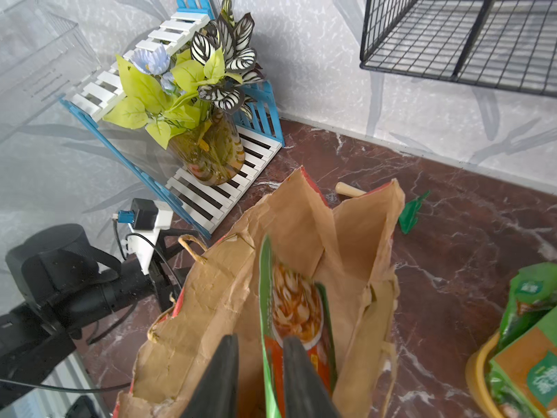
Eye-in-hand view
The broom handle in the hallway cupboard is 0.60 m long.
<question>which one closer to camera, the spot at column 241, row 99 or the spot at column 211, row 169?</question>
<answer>the spot at column 241, row 99</answer>
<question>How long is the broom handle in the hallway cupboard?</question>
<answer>0.60 m</answer>
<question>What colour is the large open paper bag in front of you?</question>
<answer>The paper bag is brown.</answer>
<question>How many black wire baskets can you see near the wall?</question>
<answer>There is one black wire basket.</answer>
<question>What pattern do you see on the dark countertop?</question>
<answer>The countertop has a marbled pattern with pale veins.</answer>
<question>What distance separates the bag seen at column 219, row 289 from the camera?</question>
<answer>237mm</answer>
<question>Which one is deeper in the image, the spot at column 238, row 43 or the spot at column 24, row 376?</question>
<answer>the spot at column 238, row 43</answer>
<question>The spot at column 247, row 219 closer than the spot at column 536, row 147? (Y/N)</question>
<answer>Y</answer>
